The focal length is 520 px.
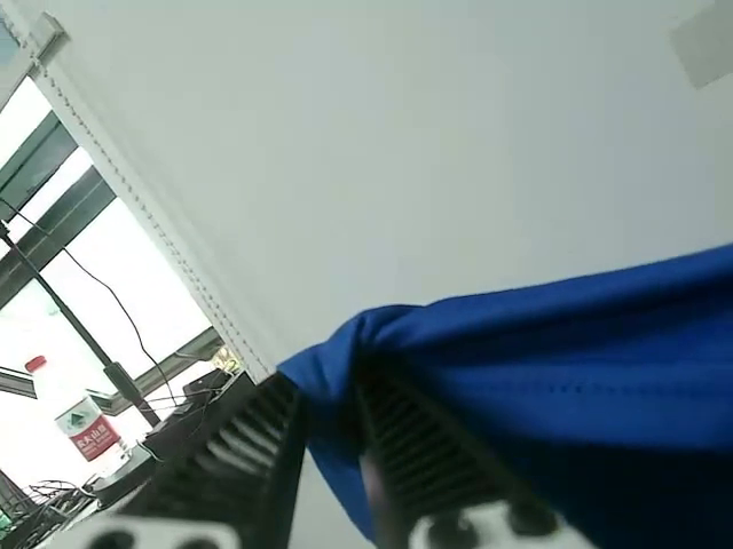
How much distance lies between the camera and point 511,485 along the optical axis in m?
0.087

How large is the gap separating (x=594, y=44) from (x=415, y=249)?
0.900 ft

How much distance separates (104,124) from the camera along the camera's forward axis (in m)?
0.652

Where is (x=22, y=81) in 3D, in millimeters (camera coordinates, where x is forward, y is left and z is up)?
(658, 436, 248)

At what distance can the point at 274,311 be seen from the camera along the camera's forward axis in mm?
682

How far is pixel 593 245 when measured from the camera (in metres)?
0.546

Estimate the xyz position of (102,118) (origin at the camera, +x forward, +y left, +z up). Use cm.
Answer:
(65.0, 32.8, 19.8)

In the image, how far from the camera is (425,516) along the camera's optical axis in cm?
8.1

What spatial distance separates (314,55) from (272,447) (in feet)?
1.780

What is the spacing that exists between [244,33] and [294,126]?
0.366 feet

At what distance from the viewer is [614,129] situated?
51.6 centimetres

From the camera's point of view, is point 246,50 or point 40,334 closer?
point 246,50

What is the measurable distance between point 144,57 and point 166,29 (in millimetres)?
45

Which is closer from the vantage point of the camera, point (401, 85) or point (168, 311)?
point (401, 85)

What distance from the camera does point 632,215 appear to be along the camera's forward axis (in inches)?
20.83

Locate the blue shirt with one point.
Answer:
[550,367]

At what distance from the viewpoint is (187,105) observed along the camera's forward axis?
619mm

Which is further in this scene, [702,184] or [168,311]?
[168,311]
